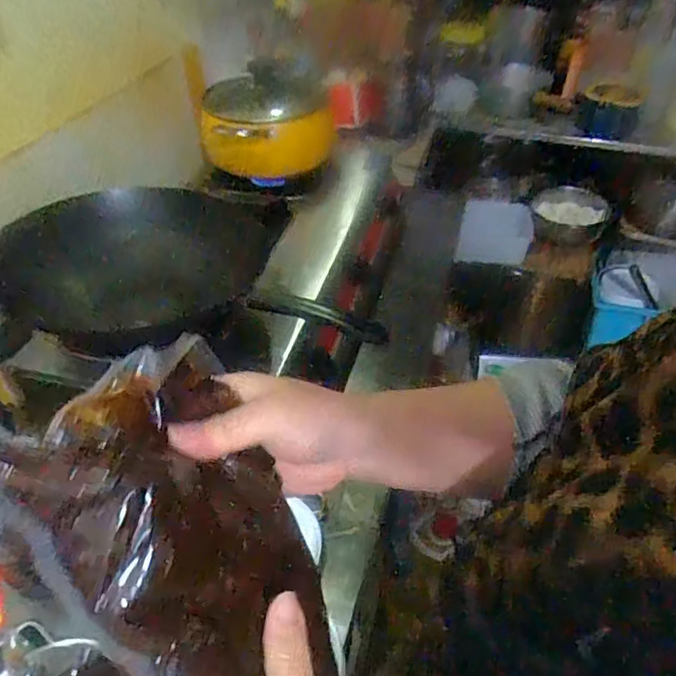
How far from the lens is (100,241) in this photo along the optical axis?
0.744 m

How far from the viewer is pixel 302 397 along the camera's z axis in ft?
1.049

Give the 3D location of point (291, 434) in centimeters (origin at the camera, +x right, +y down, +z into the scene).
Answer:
(-2.5, 5.3, 30.7)

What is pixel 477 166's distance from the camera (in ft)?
4.954

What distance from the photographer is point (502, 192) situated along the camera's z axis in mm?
1610

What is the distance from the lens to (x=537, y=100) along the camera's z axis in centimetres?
139.2

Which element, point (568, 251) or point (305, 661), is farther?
point (568, 251)

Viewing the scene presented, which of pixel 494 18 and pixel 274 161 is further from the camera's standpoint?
pixel 494 18

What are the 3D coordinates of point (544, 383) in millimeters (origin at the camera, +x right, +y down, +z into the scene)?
(140, 31, 381)

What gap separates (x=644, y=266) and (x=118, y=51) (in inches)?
53.47

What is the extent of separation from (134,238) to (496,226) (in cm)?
110.0

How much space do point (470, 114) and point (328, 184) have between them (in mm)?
675

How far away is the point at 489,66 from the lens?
4.590 ft

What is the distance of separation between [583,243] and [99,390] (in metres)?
1.535

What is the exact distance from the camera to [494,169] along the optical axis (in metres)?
1.533

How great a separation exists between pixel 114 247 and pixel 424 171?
2.915 ft

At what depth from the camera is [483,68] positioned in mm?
1403

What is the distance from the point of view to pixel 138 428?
0.270m

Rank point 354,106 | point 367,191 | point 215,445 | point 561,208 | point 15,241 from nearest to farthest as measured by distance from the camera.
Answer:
1. point 215,445
2. point 15,241
3. point 367,191
4. point 354,106
5. point 561,208

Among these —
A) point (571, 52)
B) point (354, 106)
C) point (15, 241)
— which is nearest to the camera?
point (15, 241)

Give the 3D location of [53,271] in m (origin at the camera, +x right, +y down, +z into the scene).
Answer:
(-0.344, -0.079, 0.701)

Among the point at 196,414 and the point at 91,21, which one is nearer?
the point at 196,414

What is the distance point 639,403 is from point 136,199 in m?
0.690
